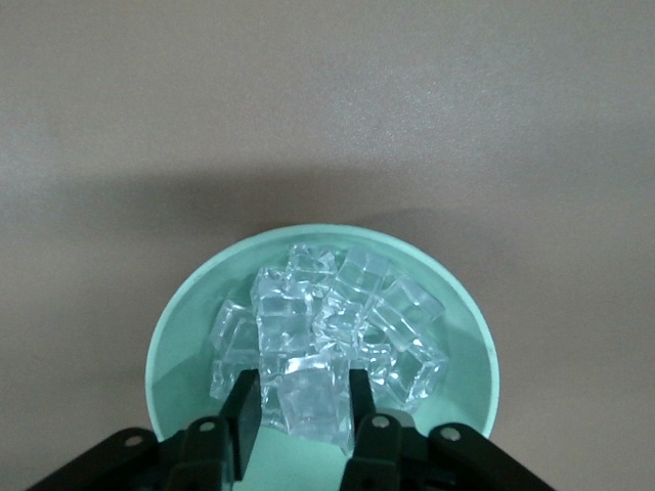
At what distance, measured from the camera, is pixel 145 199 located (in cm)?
18.9

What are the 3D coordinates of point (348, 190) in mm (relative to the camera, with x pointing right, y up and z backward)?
(9, 27, -187)

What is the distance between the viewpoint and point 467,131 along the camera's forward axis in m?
0.180

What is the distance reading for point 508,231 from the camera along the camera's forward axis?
190 mm

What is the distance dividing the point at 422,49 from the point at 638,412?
0.219 metres

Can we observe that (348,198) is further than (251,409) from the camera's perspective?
Yes

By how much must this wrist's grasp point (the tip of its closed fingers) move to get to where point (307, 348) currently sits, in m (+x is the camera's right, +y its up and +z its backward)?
(0.001, 0.015, -0.011)

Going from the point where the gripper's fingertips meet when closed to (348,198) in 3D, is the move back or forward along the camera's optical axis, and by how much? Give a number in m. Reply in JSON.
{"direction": "forward", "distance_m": 0.024}

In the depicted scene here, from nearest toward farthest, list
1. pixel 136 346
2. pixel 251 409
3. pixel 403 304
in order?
pixel 251 409
pixel 403 304
pixel 136 346

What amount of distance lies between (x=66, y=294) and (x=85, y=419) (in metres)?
0.073

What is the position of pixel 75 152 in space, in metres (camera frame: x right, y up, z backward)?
(-0.120, 0.044, -0.184)

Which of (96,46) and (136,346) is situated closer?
(96,46)

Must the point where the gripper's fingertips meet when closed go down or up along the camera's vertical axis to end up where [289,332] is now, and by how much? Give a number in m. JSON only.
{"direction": "up", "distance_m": 0.022}

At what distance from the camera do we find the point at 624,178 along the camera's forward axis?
18.4 cm

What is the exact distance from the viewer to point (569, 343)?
0.663ft

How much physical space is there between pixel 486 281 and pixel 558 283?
1.42 inches

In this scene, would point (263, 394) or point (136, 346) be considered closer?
point (263, 394)

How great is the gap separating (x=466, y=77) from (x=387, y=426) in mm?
148

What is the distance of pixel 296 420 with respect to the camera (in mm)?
179

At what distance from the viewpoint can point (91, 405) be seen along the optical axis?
0.700 ft

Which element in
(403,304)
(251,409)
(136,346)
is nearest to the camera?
(251,409)

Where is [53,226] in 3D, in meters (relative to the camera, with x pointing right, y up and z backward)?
(-0.135, 0.010, -0.192)

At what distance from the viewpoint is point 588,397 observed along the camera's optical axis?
209 millimetres

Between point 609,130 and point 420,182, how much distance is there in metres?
0.089

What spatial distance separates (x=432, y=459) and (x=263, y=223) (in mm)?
125

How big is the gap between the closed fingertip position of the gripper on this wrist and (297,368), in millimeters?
13

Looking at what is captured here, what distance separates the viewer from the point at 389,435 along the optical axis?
0.110 meters
